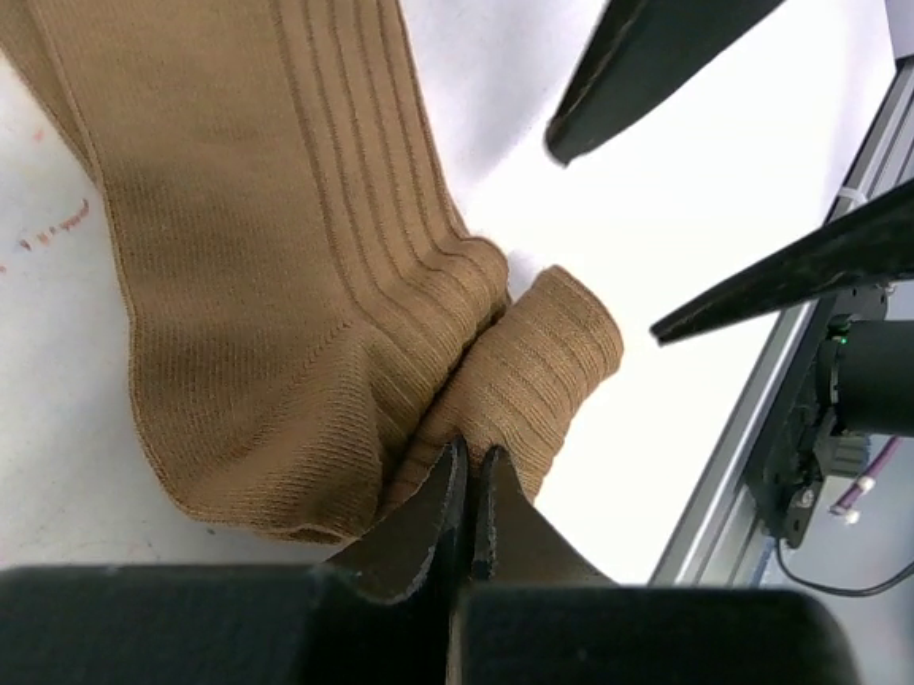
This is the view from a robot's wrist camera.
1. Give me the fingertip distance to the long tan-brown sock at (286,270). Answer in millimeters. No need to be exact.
61
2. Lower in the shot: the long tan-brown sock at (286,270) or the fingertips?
The fingertips
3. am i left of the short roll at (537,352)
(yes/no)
Yes
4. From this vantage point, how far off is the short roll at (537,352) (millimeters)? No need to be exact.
149
